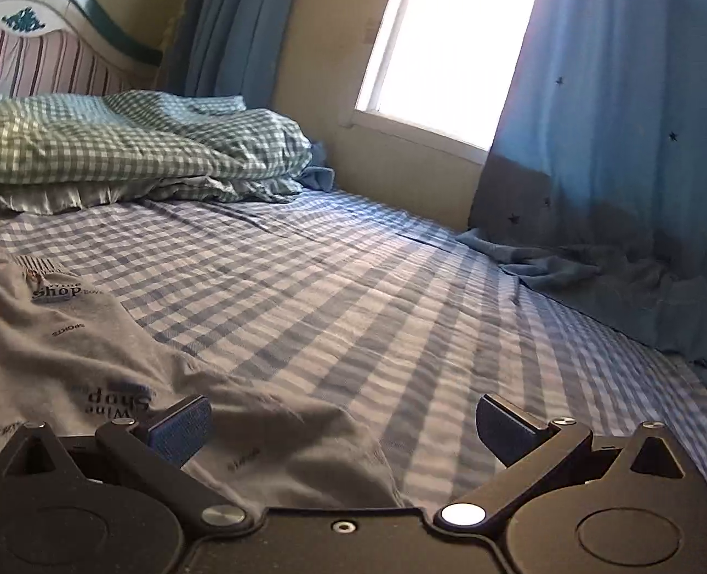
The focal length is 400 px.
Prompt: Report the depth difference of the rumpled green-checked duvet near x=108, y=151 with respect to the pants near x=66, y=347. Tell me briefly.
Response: by 336 millimetres

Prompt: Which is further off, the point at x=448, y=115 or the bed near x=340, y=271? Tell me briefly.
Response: The farther one is the point at x=448, y=115.

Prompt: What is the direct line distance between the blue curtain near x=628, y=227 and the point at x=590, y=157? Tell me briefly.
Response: ~263 millimetres

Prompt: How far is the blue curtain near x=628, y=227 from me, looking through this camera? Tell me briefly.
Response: Roughly 1116 millimetres from the viewpoint.

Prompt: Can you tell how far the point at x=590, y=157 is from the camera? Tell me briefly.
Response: About 1096 millimetres from the camera.

